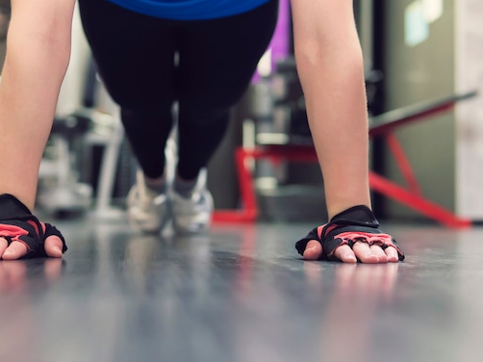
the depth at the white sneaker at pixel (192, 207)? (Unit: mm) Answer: Looks like 1961 mm.
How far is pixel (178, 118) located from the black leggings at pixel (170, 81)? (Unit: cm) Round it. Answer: About 17 cm apart.
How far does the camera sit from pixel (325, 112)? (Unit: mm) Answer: It's about 1333 mm away.
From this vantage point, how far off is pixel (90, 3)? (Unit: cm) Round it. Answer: It's roughly 152 cm from the lens.
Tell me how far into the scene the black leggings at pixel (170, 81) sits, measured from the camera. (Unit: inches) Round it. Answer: About 66 in from the camera.
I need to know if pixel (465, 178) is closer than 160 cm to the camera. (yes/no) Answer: No
